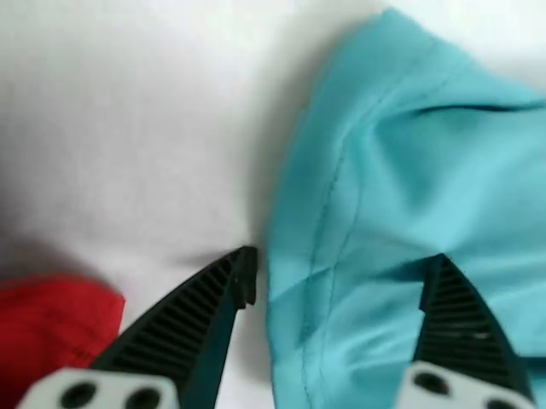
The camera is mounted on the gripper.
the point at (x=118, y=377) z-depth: 7.4 centimeters.
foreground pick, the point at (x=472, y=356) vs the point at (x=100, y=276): The point at (x=472, y=356).
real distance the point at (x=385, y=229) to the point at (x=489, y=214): 3.0 centimeters.
